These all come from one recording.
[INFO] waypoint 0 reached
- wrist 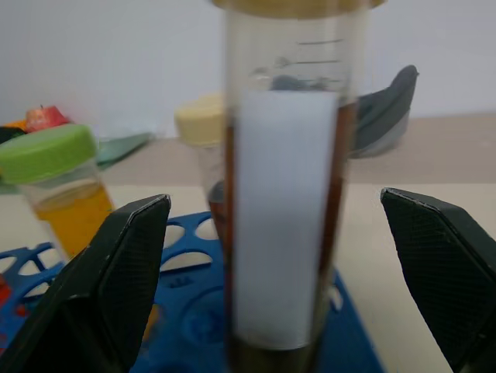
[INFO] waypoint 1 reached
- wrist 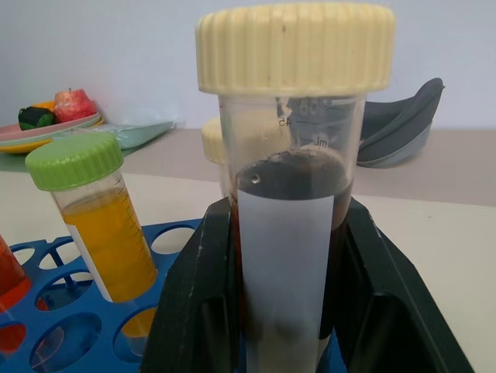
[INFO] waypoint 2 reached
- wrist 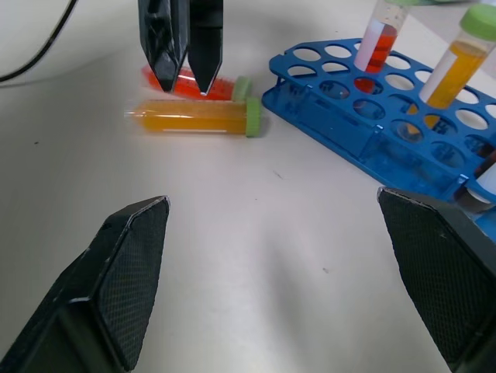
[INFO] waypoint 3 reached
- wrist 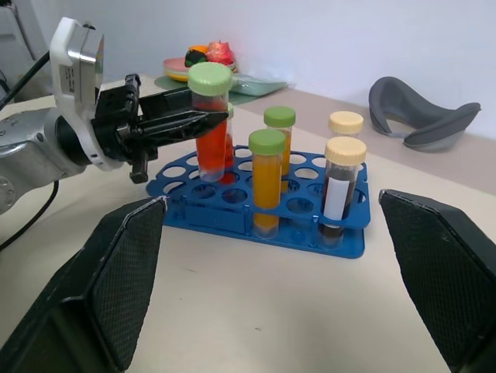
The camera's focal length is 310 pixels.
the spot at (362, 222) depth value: 280 mm
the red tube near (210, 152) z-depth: 291 mm
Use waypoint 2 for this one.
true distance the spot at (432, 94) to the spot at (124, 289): 291 mm
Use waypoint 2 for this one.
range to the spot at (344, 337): 177 mm
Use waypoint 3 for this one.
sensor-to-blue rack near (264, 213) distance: 299 mm
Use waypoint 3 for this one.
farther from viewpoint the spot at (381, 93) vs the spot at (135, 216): The spot at (381, 93)
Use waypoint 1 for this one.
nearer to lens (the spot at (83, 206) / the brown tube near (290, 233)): The brown tube near (290, 233)
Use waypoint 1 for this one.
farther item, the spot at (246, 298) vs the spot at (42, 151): The spot at (42, 151)
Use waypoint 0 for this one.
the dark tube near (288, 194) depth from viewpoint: 63 mm
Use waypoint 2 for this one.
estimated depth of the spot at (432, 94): 259 mm
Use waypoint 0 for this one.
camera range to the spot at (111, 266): 62 mm
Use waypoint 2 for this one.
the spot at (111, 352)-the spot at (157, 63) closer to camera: The spot at (111, 352)
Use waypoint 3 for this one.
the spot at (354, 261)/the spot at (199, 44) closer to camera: The spot at (354, 261)
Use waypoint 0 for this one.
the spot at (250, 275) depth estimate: 79 mm
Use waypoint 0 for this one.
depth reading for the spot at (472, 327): 61 mm
